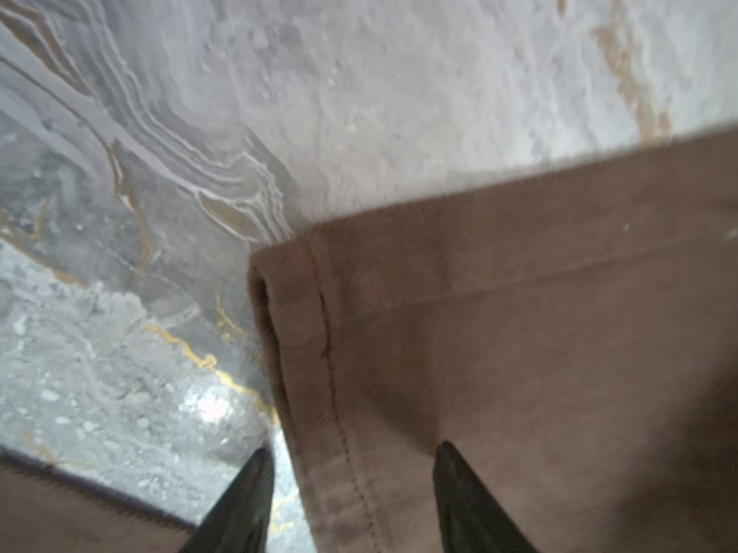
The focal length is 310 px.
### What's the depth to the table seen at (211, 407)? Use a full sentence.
In this image, the depth of the table seen at (211, 407) is roughly 3.4 in.

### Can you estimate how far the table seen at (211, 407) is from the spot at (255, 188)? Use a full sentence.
The estimated distance from the table seen at (211, 407) to the spot at (255, 188) is 2.4 in.

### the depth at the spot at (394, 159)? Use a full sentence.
The camera is separated from the spot at (394, 159) by 3.2 in.

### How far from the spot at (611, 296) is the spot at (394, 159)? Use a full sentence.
Measured point to point, the spot at (394, 159) and the spot at (611, 296) are 3.1 in apart.

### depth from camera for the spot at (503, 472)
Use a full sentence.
From the look of it, the spot at (503, 472) is 4.2 in from the camera.

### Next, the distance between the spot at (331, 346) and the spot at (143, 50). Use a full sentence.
The estimated distance from the spot at (143, 50) to the spot at (331, 346) is 3.1 in.

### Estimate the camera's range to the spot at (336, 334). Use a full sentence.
The camera is separated from the spot at (336, 334) by 3.3 in.

